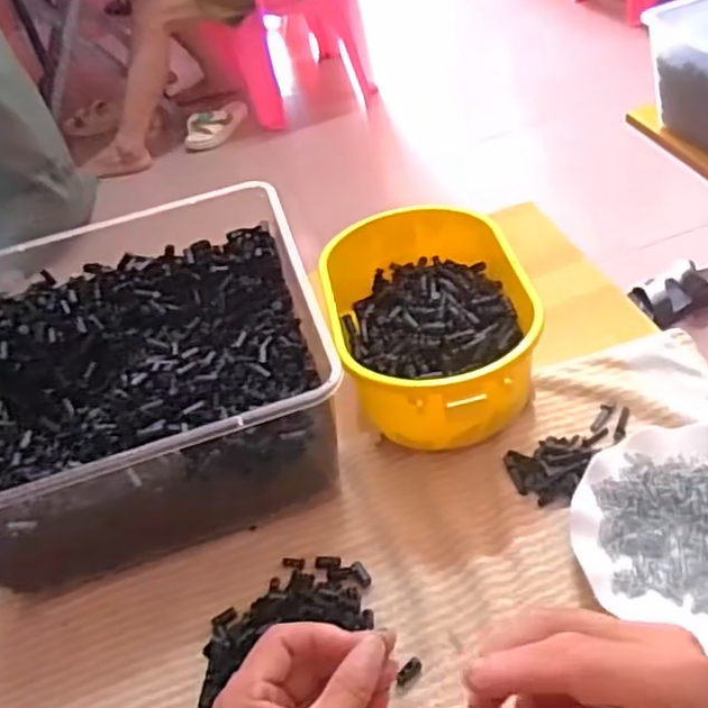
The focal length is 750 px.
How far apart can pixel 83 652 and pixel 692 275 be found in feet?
3.963

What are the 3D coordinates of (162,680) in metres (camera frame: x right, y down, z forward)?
(-0.126, 0.218, 0.530)

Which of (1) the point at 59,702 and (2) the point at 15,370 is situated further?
(2) the point at 15,370

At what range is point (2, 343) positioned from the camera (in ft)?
2.244

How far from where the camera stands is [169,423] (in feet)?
1.871

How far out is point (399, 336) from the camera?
2.175ft

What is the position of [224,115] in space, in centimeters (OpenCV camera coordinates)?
(-38.2, -71.8, 228.2)

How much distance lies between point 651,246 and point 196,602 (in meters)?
1.215

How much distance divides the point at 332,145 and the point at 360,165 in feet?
0.353

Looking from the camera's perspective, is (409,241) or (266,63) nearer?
(409,241)

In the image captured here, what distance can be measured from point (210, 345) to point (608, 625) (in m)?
0.458

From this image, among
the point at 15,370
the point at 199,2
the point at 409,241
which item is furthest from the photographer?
the point at 199,2

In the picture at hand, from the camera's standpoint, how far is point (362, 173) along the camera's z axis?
2.241 meters

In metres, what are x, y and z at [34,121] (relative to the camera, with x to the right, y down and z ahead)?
(-0.711, -0.525, 1.758)

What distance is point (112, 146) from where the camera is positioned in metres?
2.071

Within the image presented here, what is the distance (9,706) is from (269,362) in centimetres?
29.4

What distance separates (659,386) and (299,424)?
31.5 centimetres

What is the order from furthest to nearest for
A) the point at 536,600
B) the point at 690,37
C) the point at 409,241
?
the point at 690,37 > the point at 409,241 > the point at 536,600

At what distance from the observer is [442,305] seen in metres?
0.669

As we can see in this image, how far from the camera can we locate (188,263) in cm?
73.3

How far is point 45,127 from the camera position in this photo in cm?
178.4

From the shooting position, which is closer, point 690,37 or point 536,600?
point 536,600

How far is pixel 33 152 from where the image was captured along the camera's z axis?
1.779 metres
